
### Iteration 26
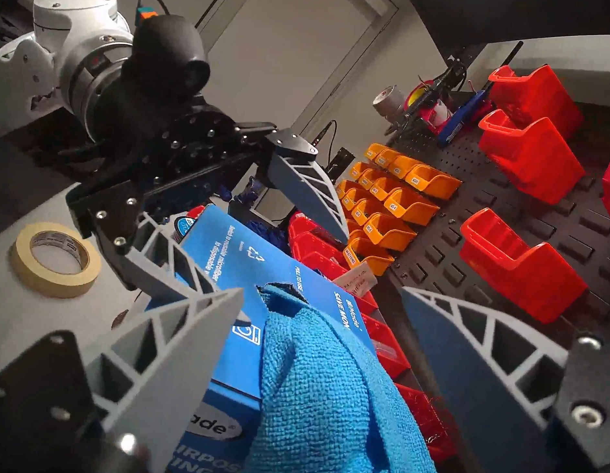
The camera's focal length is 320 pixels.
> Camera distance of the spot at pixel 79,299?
392 mm
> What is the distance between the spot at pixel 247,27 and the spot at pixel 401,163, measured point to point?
2017 mm
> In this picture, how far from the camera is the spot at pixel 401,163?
771 mm
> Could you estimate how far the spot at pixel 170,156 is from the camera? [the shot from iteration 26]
179 mm

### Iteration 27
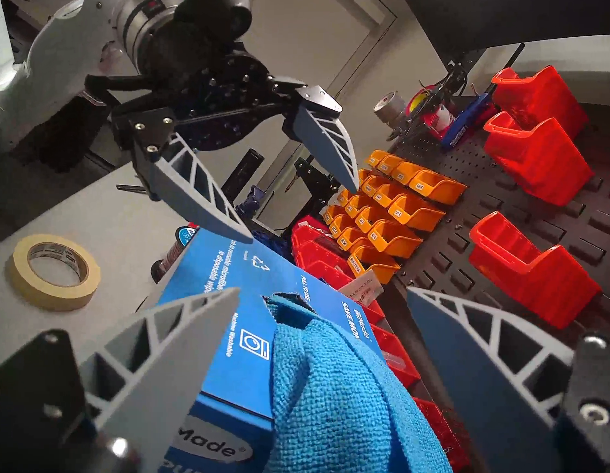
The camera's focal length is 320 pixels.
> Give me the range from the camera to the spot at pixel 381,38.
2283 mm
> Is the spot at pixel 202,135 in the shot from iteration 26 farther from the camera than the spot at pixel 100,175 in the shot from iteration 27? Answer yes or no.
no
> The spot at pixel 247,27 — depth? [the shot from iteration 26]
2117 mm

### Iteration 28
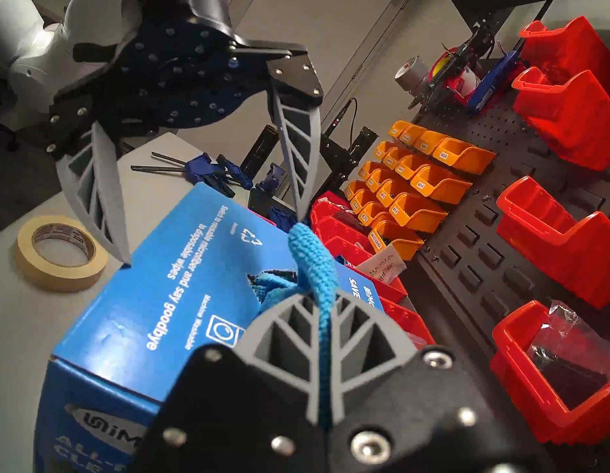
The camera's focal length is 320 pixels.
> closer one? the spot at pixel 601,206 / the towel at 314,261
the towel at 314,261
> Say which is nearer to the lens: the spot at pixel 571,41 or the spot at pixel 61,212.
the spot at pixel 571,41
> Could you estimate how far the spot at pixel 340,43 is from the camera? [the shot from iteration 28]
2188 mm
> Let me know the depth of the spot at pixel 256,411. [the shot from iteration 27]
136 mm
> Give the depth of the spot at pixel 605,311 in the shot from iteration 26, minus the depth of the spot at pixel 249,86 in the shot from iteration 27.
116 mm
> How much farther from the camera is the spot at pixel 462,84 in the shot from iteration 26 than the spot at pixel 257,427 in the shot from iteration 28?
939 mm
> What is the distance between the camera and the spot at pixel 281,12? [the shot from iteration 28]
2059 mm
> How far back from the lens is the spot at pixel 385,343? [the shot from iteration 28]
87 mm
